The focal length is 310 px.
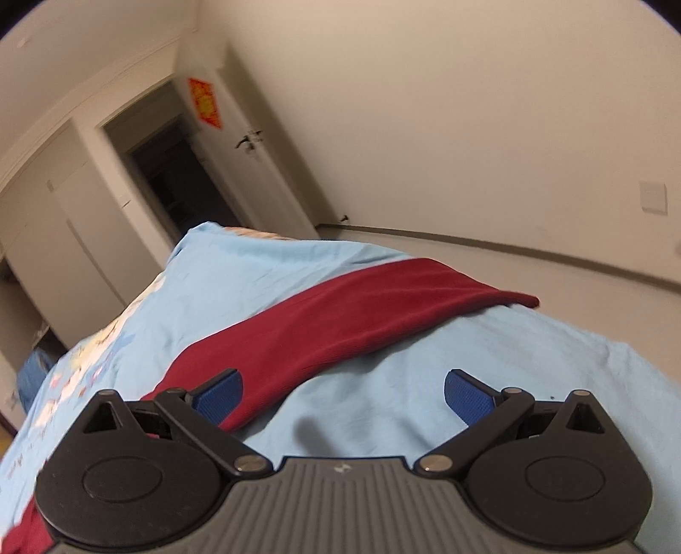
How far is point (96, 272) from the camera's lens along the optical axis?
7.064 ft

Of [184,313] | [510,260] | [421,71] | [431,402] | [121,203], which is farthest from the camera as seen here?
[121,203]

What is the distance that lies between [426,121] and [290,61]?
0.98m

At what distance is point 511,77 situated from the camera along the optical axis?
70.6 centimetres

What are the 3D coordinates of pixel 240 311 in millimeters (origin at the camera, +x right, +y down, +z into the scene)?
(-129, 20, 384)

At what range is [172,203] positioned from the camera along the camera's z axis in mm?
3503

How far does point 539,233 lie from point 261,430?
4.157ft

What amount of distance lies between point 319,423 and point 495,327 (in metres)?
0.14

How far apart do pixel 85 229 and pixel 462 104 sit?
290.8 cm

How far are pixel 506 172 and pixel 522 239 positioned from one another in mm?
308

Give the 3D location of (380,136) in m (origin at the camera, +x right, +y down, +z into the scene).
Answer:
(0.189, -0.797, 1.427)

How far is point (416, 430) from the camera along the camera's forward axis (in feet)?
0.53

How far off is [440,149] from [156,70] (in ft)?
8.73

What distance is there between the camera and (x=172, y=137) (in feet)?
10.71

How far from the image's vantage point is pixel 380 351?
23.0cm

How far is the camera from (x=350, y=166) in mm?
1827

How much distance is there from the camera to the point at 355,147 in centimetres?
165.1

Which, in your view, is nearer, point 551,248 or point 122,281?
point 551,248

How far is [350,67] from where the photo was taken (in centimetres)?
121.2

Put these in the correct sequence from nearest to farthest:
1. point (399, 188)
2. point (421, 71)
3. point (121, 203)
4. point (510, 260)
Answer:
point (421, 71)
point (510, 260)
point (399, 188)
point (121, 203)

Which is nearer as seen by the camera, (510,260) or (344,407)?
(344,407)

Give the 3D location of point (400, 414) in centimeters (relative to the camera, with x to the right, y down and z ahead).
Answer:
(3.4, 7.0, 17.5)

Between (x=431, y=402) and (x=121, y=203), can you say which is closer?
(x=431, y=402)
